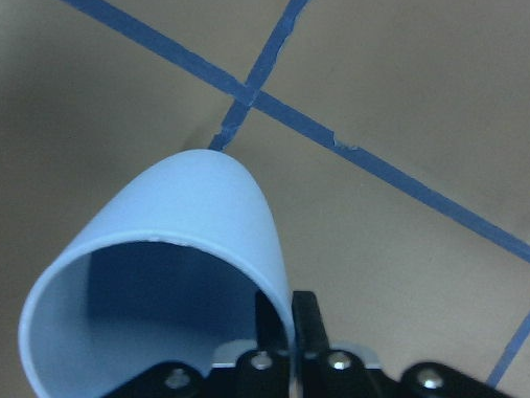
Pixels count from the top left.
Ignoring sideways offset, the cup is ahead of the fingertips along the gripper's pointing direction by 51 millimetres.
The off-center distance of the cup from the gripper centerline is 52 millimetres to the left.
